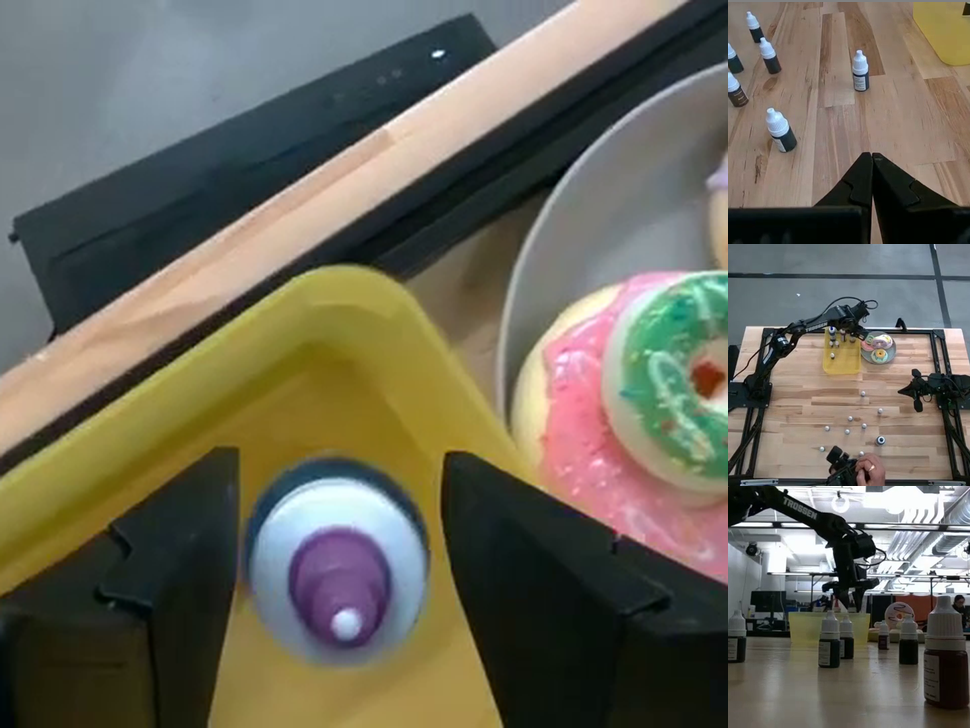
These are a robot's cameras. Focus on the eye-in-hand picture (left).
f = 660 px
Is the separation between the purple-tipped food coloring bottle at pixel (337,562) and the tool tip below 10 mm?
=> No
